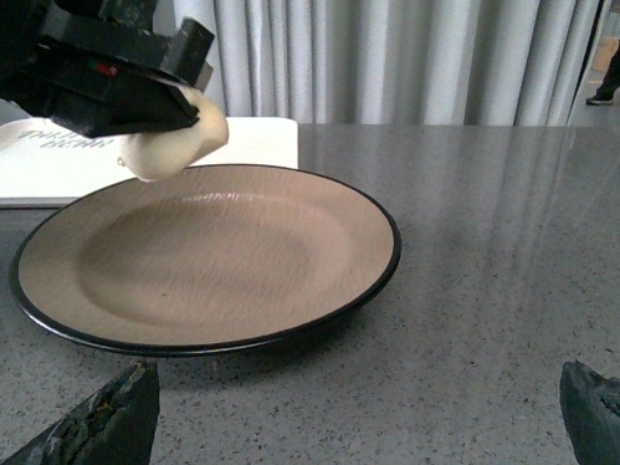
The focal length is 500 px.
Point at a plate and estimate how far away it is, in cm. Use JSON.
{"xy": [213, 259], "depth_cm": 33.4}
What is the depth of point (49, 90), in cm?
22.9
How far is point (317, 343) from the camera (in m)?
0.284
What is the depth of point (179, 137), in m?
0.272
